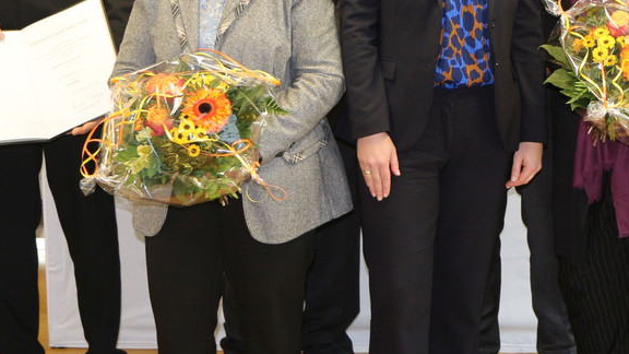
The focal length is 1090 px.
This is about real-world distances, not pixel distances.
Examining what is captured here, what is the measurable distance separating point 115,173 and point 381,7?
787 millimetres

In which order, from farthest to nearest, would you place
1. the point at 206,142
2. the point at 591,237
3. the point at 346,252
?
the point at 346,252 → the point at 591,237 → the point at 206,142

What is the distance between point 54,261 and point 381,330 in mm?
1958

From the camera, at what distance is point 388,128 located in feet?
9.24

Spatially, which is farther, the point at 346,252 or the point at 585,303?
the point at 346,252

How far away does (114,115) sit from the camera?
2.73m

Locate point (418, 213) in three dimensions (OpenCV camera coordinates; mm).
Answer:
(274, 96, 2873)

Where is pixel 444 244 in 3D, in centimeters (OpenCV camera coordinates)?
(35, 18, 296)

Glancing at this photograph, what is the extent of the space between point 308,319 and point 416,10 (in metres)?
1.44

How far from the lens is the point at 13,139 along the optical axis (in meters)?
3.32

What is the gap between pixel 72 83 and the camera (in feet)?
10.8

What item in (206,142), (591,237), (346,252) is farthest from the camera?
(346,252)

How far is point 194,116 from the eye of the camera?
2.62m

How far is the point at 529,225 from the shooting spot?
375 cm

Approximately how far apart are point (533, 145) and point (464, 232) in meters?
0.30

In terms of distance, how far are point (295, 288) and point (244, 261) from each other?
159 millimetres

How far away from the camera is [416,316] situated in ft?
9.64

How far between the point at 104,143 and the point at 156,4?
42 cm

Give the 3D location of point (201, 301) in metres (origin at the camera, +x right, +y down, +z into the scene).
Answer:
(-0.30, 0.33, 3.03)

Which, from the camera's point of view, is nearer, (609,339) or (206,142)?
(206,142)

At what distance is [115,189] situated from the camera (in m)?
2.74

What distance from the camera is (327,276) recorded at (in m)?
3.78

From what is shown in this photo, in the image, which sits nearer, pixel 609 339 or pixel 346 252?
pixel 609 339
